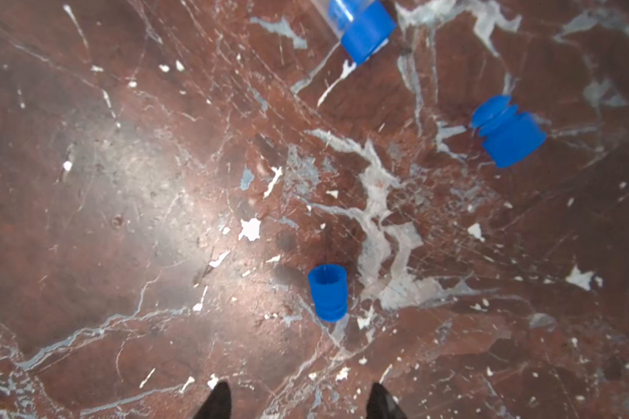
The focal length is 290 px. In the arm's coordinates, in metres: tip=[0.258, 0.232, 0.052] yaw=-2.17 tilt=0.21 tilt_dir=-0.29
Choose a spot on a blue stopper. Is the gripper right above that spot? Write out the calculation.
Blue stopper: pixel (327, 276)
Where the gripper would land: (304, 317)
Gap right in the image ~ 0.010 m
Gap up in the image ~ 0.025 m
Image right, in the arm's axes = (cos(yaw), sin(yaw)) = (cos(-2.17), sin(-2.17)) = (-0.564, -0.826)
Image up, in the arm's axes = (-sin(yaw), cos(yaw)) = (0.826, -0.564)
Move = gap right * image right + gap up * image up = 0.010 * (-0.564, -0.826) + 0.025 * (0.826, -0.564) = (0.015, -0.022) m
New position = tip + move = (0.258, 0.232) + (0.015, -0.022) = (0.273, 0.210) m
Distance to move = sqrt(0.015**2 + (-0.022)**2) = 0.027 m
Lined up (within 0.02 m)? 0.027 >= 0.02, so no
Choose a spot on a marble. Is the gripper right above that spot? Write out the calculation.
Marble: pixel (126, 113)
Where the gripper would land: (304, 317)
Gap right in the image ~ -0.073 m
Gap up in the image ~ 0.086 m
Image right, in the arm's axes = (cos(yaw), sin(yaw)) = (cos(-2.17), sin(-2.17)) = (-0.564, -0.826)
Image up, in the arm's axes = (-sin(yaw), cos(yaw)) = (0.826, -0.564)
Move = gap right * image right + gap up * image up = -0.073 * (-0.564, -0.826) + 0.086 * (0.826, -0.564) = (0.112, 0.012) m
New position = tip + move = (0.258, 0.232) + (0.112, 0.012) = (0.370, 0.244) m
Distance to move = sqrt(0.112**2 + 0.012**2) = 0.113 m
Lined up (within 0.02 m)? 0.113 >= 0.02, so no
